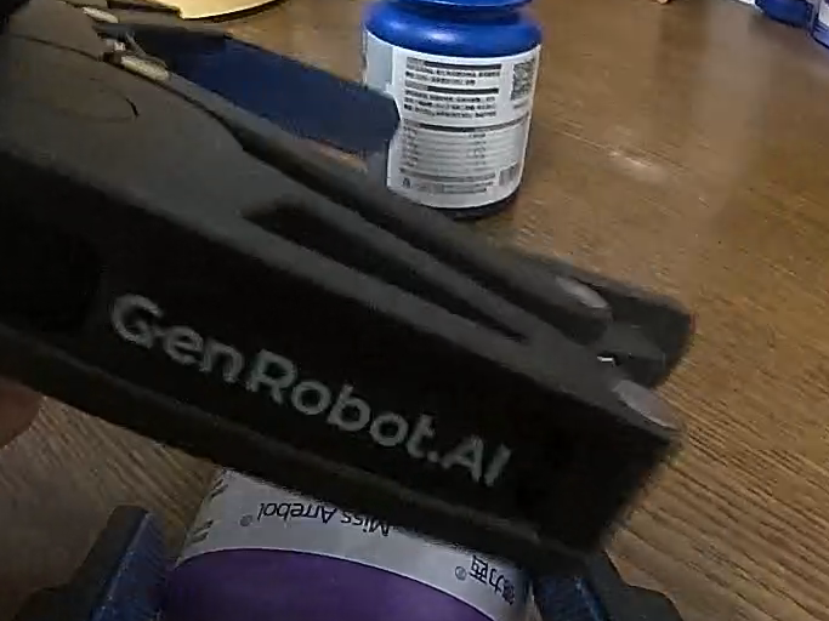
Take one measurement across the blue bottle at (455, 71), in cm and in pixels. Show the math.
Real size ~ 6.0 cm
Edges: (364, 66), (536, 77)
Size in pixels = sqrt((536 - 364)**2 + (77 - 66)**2) = 172 px
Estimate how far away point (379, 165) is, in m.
0.270
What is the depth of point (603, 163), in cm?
31.4
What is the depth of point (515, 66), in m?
0.238
